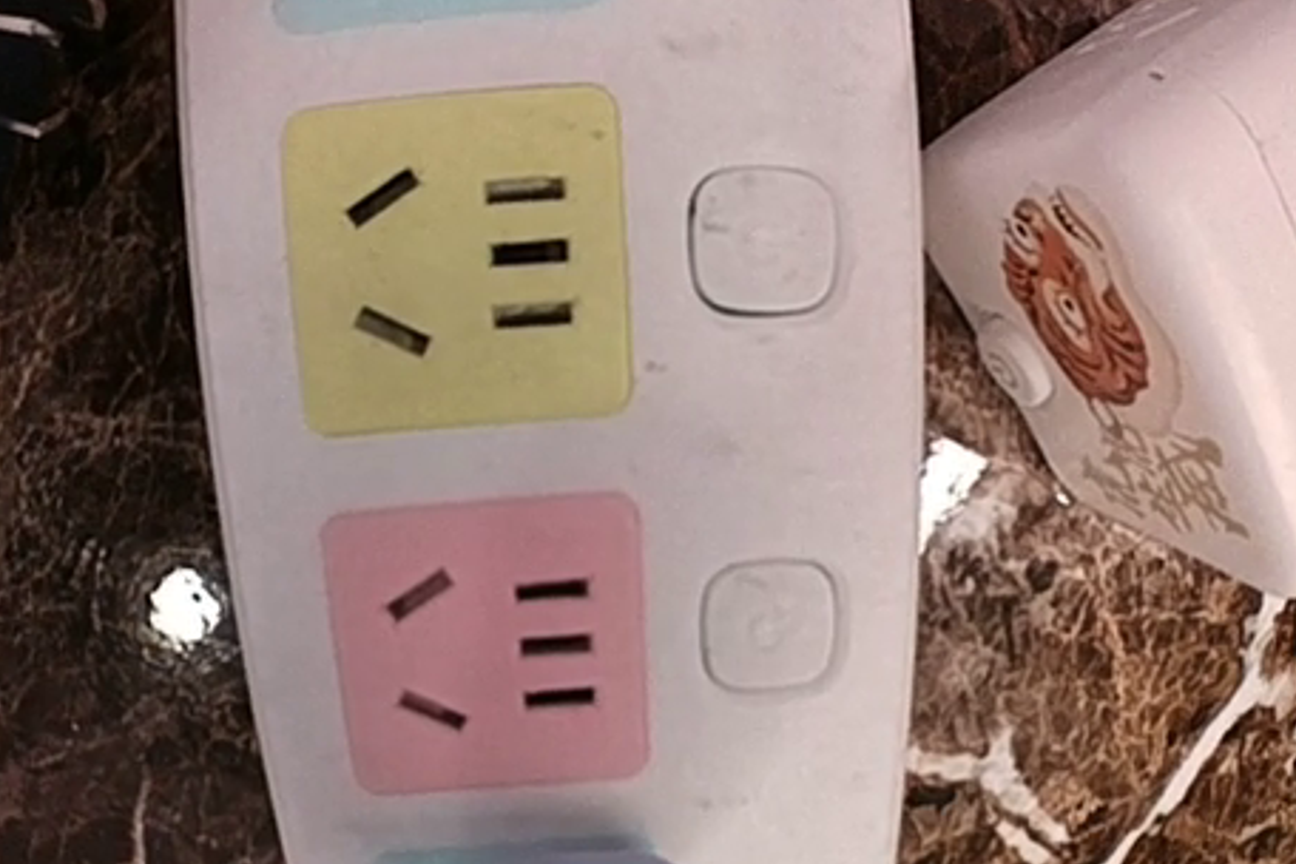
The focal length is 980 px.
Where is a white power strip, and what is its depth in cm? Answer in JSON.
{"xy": [552, 154], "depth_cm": 9.0}
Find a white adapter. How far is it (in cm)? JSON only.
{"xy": [1220, 237], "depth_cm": 6.9}
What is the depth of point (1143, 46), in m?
0.079
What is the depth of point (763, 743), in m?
0.110
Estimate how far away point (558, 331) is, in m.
0.095
